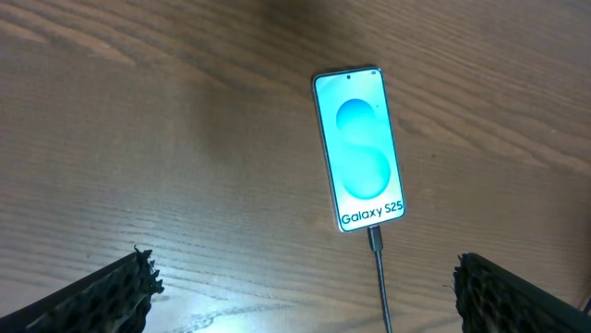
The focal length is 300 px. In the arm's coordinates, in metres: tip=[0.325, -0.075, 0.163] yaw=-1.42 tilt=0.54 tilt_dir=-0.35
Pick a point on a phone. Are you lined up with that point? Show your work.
Phone: at (349, 91)
Going straight down, the gripper lands at: (242, 207)
Gap right in the image ≈ 0.094 m
Gap up in the image ≈ 0.105 m
Image right, in the arm's axes = (cos(yaw), sin(yaw)) = (cos(-1.42), sin(-1.42)) = (0.150, -0.989)
Image up, in the arm's axes = (-sin(yaw), cos(yaw)) = (0.989, 0.150)
Move = gap right × image right + gap up × image up = 0.094 × (0.150, -0.989) + 0.105 × (0.989, 0.150) = (0.118, -0.077) m
New position = tip + move = (0.325, -0.075) + (0.118, -0.077) = (0.443, -0.152) m
Length of the move = √(0.118² + (-0.077)²) = 0.141 m
Lined up (within 0.02 m)? 0.141 ≥ 0.02, so no
